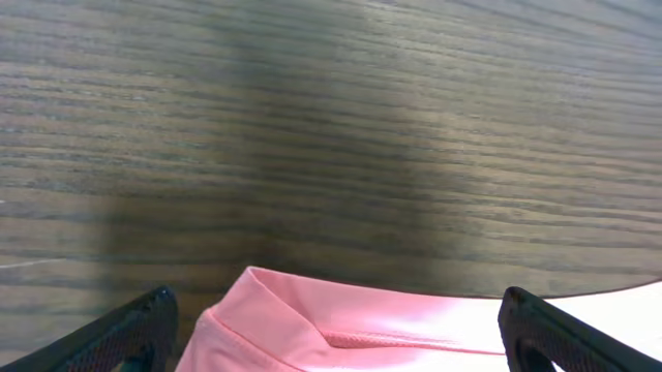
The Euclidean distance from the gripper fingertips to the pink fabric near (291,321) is 3.4 cm.
